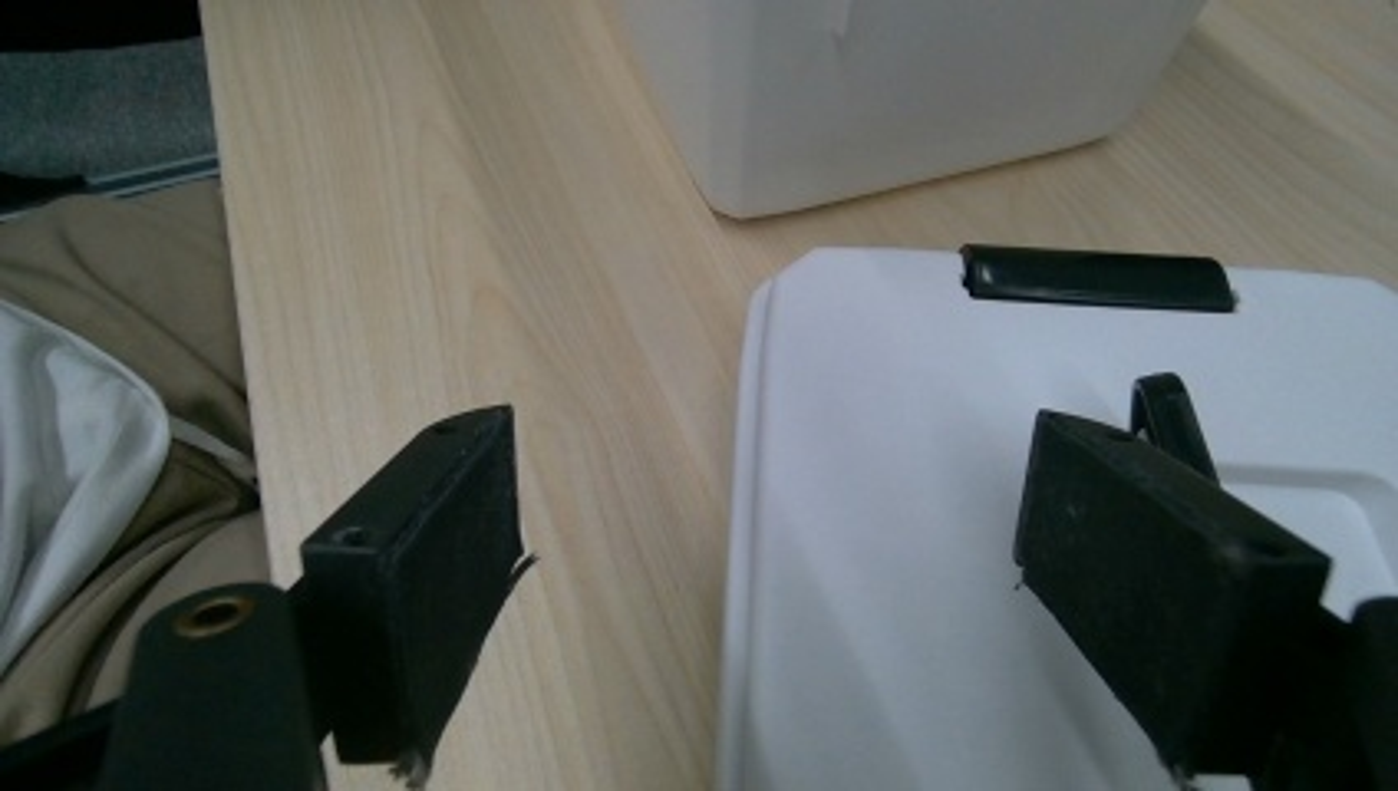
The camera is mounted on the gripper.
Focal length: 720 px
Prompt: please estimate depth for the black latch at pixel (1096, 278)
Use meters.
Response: 0.184 meters

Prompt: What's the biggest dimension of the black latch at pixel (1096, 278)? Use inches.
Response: 2.7 inches

